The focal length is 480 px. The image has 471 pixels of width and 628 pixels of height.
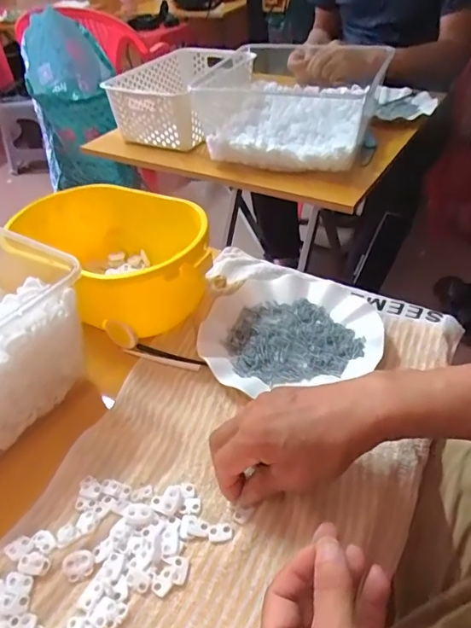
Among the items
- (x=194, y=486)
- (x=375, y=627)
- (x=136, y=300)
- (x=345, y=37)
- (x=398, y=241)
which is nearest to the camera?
(x=375, y=627)

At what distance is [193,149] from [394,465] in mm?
738

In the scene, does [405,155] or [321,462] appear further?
[405,155]

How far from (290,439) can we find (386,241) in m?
1.405

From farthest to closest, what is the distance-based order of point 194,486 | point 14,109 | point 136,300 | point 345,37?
point 14,109, point 345,37, point 136,300, point 194,486

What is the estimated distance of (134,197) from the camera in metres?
0.603

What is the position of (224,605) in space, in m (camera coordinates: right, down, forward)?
(-0.007, 0.202, 0.333)

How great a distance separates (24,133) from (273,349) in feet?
7.275

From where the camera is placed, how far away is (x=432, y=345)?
0.547 m

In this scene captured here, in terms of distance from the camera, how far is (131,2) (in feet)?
7.259

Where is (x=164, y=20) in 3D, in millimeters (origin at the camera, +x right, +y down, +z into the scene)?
(-339, -1400, 2284)

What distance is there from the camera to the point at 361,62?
1.114 meters

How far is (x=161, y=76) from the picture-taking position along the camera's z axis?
1.047 m

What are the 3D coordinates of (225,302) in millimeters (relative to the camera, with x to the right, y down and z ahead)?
(-11, -13, 541)

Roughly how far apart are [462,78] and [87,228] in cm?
124.6

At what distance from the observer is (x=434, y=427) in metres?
0.343

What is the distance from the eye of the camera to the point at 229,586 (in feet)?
1.120

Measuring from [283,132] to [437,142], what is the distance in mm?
853

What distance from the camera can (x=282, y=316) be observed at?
544 millimetres

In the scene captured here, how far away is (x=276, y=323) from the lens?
0.532 meters

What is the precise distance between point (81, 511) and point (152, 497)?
58 millimetres

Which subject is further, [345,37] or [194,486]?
[345,37]

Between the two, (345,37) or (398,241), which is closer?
(345,37)
